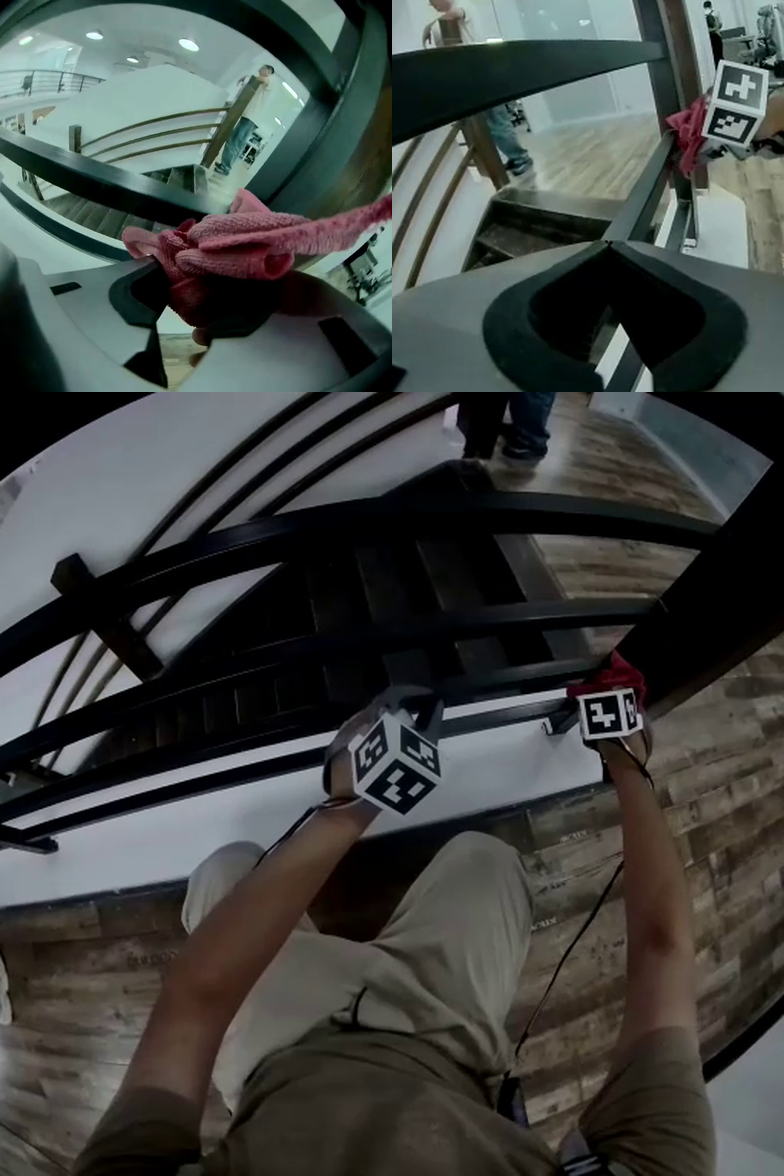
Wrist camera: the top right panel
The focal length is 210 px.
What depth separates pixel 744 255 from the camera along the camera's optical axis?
0.508 m

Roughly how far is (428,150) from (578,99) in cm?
229.5

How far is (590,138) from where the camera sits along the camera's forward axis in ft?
7.457

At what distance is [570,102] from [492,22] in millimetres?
1732

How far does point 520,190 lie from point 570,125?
6.392 ft

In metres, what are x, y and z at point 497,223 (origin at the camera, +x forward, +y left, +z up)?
(1.579, 0.658, -0.221)

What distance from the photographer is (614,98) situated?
8.876ft

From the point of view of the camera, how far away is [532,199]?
1.381m

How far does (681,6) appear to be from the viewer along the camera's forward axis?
440 mm

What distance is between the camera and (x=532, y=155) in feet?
7.469

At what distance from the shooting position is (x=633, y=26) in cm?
199.3

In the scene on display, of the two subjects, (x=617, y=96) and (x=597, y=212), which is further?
(x=617, y=96)

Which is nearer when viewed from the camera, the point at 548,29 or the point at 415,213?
the point at 415,213

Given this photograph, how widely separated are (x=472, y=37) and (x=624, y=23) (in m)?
1.784

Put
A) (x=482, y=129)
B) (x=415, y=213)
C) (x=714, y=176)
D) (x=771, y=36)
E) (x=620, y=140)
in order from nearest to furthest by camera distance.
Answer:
(x=714, y=176)
(x=415, y=213)
(x=482, y=129)
(x=620, y=140)
(x=771, y=36)

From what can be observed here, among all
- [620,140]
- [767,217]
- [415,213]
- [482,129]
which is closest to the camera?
[767,217]

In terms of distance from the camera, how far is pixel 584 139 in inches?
89.68

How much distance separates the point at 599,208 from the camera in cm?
110.4

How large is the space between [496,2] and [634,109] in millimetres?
2713

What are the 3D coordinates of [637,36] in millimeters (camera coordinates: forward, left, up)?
(2043, -576, 1865)

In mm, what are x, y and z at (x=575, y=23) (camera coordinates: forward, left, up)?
(2306, 212, 2294)

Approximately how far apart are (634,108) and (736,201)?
230.7cm
